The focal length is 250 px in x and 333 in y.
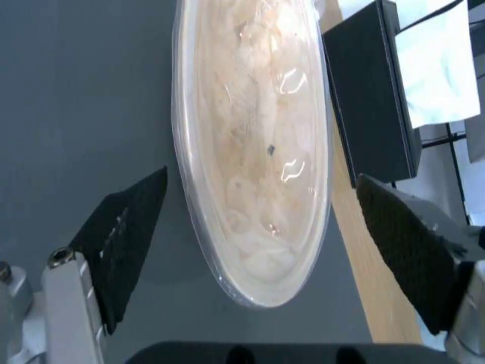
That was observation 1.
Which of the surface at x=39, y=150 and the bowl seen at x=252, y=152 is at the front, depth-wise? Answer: the surface at x=39, y=150
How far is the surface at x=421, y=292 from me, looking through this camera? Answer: roughly 3.4 inches
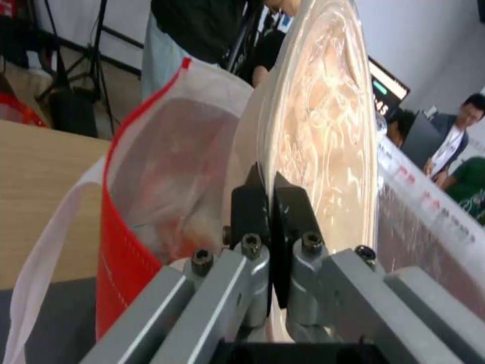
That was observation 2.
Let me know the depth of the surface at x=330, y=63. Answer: roughly 7.4 inches
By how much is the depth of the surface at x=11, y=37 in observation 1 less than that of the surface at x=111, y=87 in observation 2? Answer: 84.4 inches
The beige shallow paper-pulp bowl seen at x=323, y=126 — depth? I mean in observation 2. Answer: roughly 7.6 inches
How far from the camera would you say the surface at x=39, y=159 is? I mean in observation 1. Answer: roughly 4.9 inches
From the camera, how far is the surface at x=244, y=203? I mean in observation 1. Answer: roughly 7.1 inches
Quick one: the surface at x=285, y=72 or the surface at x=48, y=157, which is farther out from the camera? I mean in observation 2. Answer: the surface at x=48, y=157
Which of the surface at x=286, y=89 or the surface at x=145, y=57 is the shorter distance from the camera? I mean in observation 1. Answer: the surface at x=145, y=57
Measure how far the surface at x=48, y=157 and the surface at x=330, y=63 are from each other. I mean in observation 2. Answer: roughly 18.7 inches
